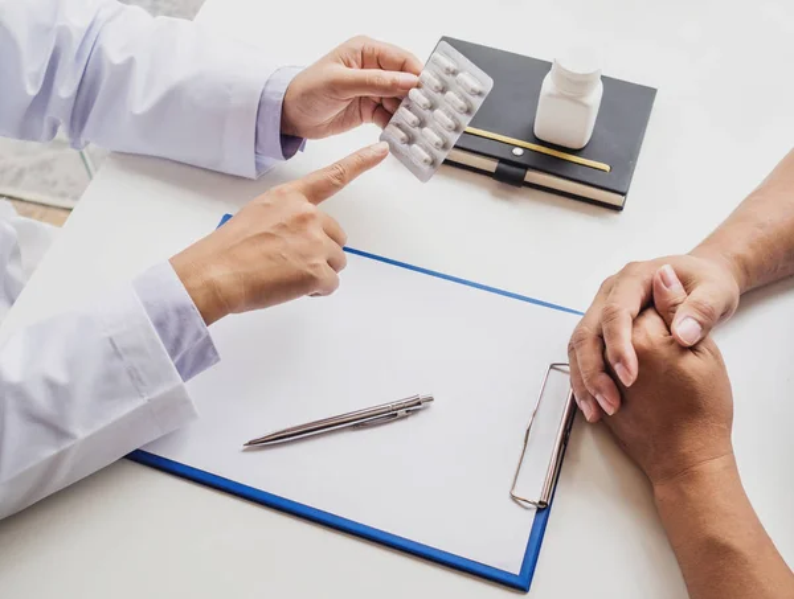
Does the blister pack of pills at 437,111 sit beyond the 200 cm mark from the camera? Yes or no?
No
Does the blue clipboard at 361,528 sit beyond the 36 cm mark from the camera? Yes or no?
Yes
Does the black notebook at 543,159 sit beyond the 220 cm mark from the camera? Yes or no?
No
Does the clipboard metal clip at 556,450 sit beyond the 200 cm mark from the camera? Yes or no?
No
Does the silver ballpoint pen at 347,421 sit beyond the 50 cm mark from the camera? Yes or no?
Yes
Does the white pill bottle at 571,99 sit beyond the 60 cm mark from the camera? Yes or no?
Yes
